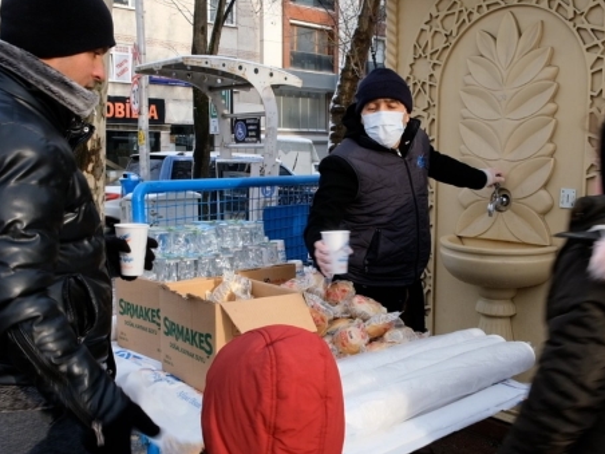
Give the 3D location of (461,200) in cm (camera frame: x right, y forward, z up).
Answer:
(110, 432, 19)

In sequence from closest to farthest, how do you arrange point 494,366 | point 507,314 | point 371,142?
point 494,366, point 371,142, point 507,314

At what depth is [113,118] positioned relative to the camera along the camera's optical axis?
77.1 feet

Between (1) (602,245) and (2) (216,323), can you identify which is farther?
(2) (216,323)

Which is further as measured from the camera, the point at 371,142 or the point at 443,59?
the point at 443,59

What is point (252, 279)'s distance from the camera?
2.82 m

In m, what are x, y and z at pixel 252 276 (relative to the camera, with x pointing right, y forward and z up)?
(-0.23, 2.89, -0.23)

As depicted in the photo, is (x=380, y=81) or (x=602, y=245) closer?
(x=602, y=245)

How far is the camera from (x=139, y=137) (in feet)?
46.2

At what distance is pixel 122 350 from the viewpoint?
2831mm

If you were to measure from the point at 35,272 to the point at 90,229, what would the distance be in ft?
0.90

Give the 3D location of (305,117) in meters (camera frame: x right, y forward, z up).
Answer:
(0.17, 29.68, 5.17)

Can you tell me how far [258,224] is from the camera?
331cm

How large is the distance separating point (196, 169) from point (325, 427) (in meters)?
10.4

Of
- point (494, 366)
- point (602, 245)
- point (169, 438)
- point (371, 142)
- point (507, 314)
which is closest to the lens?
point (602, 245)

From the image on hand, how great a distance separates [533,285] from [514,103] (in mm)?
1167

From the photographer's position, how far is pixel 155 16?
24.8 metres

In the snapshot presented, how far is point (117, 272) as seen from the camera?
7.37ft

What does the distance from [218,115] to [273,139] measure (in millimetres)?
1429

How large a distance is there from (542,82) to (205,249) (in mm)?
2328

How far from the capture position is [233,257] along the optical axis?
3055mm

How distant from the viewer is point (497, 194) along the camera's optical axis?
4.08 m

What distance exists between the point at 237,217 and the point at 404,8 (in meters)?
2.02
